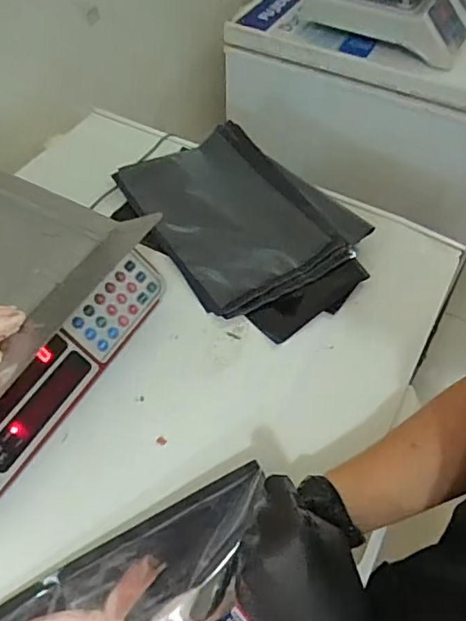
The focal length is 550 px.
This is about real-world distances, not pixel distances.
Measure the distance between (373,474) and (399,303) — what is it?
10.81 inches

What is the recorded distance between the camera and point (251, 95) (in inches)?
46.56

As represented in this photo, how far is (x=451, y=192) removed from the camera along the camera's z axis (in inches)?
44.39

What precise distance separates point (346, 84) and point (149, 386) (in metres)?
0.773

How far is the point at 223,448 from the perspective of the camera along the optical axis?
59.2 cm

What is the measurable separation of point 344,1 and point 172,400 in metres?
0.817

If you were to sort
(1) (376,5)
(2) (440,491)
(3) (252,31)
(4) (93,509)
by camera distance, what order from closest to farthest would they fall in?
1. (2) (440,491)
2. (4) (93,509)
3. (1) (376,5)
4. (3) (252,31)

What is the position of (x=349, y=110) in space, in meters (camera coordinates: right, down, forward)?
(0.233, -0.400, 1.099)

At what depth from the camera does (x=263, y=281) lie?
28.03 inches

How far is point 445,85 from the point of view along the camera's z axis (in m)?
1.017

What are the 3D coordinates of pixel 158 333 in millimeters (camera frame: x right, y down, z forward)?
(-87, 26, 646)

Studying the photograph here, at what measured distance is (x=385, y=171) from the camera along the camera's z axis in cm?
111.0

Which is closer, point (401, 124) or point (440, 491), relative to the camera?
point (440, 491)

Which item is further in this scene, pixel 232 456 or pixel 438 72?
pixel 438 72

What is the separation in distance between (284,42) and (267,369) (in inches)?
29.75

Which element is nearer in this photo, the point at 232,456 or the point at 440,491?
the point at 440,491

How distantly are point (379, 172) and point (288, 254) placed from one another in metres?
0.497

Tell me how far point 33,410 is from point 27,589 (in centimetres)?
16.0

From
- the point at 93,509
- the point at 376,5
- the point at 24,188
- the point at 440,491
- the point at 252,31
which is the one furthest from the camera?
the point at 252,31

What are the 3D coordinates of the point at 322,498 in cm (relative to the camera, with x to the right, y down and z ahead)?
(7.6, 16.0, 47.3)

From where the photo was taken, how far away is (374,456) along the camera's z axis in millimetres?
493

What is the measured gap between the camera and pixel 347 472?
49.2cm

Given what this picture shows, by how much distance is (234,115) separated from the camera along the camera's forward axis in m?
1.235
